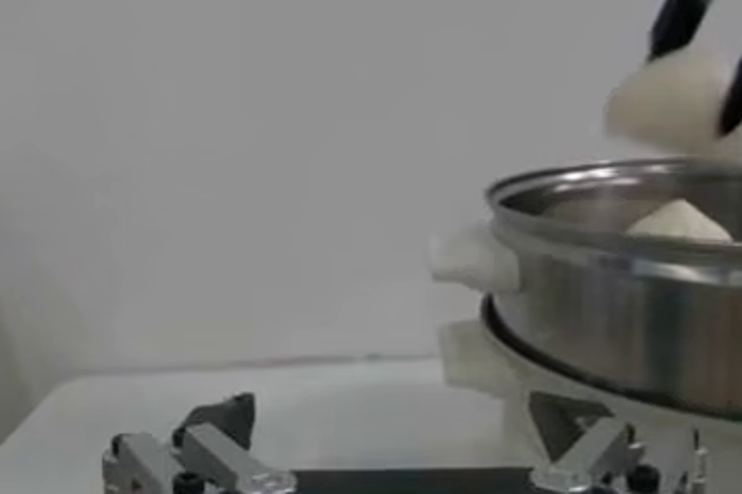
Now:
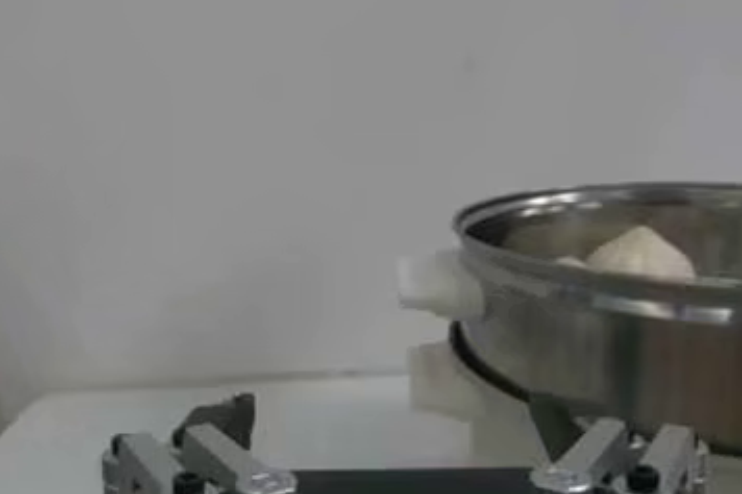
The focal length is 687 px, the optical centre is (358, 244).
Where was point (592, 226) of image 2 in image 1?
[630, 201]
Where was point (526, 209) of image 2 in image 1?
[560, 184]
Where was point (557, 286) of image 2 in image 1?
[595, 254]
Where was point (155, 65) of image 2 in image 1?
[177, 46]
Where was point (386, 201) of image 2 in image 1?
[412, 181]
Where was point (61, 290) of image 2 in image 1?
[86, 274]
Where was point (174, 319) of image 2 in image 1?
[198, 303]
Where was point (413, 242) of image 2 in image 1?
[439, 224]
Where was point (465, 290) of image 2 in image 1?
[500, 261]
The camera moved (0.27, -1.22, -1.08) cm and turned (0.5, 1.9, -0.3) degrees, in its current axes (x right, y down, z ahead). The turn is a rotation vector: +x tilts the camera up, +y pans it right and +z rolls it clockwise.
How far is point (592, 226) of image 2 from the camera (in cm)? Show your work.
Match in image 1: (630, 201)
Lens distortion: small
With the camera's turn undone = (630, 201) rotated by (-0.5, -1.9, 0.3) degrees = (604, 209)
Disparity in y = 209 − 226 = -17 px
Pixels from centre = 209 − 244 = -35 px
Depth = (focal length × move down − pixels from centre × move ahead) ÷ disparity = (687 × (-1.22) − (-35) × (-1.08)) ÷ (-17) = (-838.14 − 37.8) ÷ (-17) = -875.94 ÷ (-17) = 51.5 cm
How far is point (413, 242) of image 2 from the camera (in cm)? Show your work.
Match in image 1: (439, 224)
Lens distortion: small
With the camera's turn undone = (439, 224) rotated by (-0.5, -1.9, 0.3) degrees = (416, 230)
Disparity in y = 230 − 242 = -12 px
Pixels from centre = 230 − 244 = -14 px
Depth = (focal length × move down − pixels from centre × move ahead) ÷ disparity = (687 × (-1.22) − (-14) × (-1.08)) ÷ (-12) = (-838.14 − 15.12) ÷ (-12) = -853.26 ÷ (-12) = 71.1 cm
